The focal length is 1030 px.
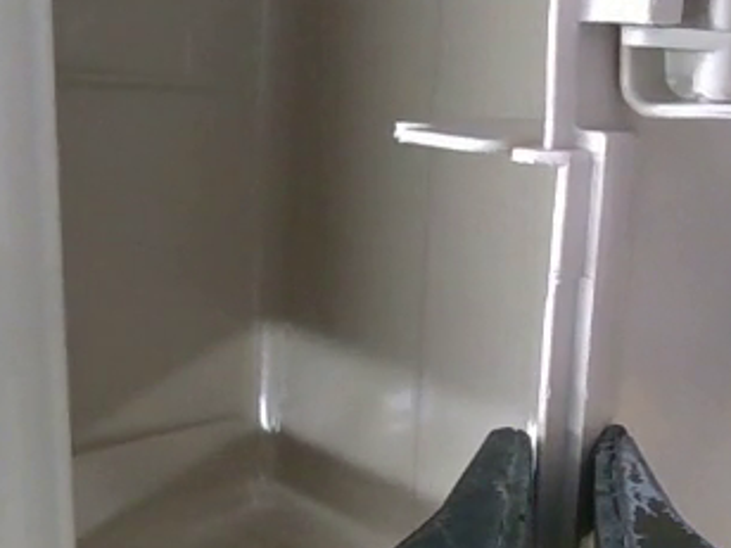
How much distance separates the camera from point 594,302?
0.405ft

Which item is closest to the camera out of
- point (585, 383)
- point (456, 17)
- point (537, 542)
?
point (537, 542)

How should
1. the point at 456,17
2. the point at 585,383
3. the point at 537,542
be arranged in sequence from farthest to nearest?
the point at 456,17, the point at 585,383, the point at 537,542

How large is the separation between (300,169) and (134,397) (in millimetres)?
74

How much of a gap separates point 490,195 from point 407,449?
0.075 m

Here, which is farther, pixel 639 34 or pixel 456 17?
pixel 456 17

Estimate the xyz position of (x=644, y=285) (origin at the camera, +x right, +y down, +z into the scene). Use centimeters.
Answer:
(3.8, 0.2, 13.7)

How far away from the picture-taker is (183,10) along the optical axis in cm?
27.2

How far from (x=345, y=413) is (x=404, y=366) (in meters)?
0.027

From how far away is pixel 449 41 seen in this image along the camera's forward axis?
0.256m

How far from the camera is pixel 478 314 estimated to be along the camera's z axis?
0.855 feet

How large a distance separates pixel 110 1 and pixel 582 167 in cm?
17.1

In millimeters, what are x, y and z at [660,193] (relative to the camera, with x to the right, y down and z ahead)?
(40, -11, 136)

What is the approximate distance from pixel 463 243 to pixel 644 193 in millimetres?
131

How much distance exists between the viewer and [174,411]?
0.297 m

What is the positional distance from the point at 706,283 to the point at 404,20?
13.2 centimetres

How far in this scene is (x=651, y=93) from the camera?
119 mm

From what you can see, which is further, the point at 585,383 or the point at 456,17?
the point at 456,17

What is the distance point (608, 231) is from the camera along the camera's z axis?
12.3cm

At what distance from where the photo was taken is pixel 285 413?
311 millimetres

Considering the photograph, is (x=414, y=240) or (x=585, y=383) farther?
(x=414, y=240)

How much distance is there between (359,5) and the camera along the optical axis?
0.272 m

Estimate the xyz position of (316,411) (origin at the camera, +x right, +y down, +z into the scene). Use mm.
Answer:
(-12, 39, 303)
